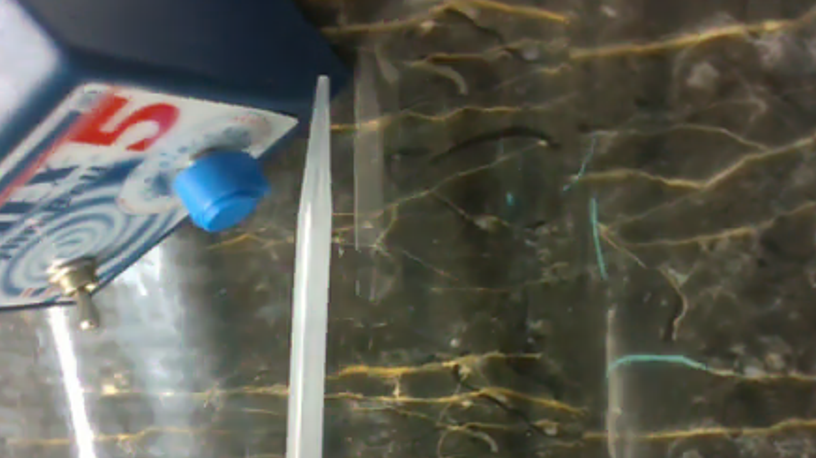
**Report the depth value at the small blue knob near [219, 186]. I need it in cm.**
23.2 centimeters

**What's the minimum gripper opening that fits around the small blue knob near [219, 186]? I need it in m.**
0.024 meters

